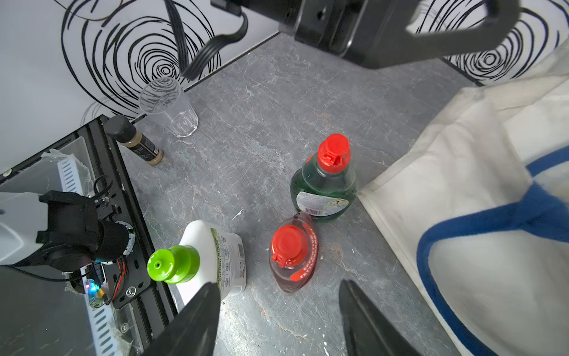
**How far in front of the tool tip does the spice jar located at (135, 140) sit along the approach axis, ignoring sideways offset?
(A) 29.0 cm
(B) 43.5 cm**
(A) 29.0 cm

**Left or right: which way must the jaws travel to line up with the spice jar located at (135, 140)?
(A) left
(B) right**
(A) left

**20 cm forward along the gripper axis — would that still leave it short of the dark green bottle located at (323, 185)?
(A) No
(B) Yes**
(A) No

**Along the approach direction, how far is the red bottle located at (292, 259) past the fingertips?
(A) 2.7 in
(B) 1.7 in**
(B) 1.7 in

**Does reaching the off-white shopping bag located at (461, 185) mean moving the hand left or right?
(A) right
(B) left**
(A) right

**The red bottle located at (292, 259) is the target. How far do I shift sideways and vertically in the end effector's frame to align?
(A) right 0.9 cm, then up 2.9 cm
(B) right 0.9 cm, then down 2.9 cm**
(B) right 0.9 cm, then down 2.9 cm

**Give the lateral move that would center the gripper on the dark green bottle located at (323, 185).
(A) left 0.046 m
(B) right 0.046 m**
(B) right 0.046 m

